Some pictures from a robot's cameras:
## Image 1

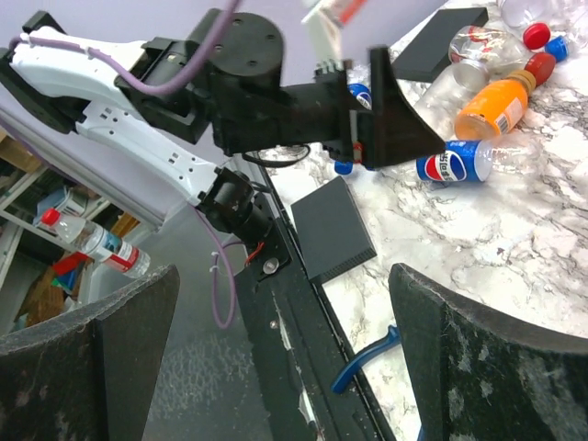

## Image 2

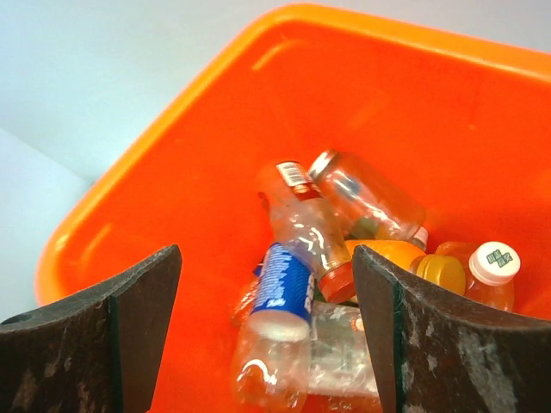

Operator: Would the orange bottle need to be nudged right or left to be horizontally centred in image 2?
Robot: Left.
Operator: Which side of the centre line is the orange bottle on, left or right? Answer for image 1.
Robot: Right.
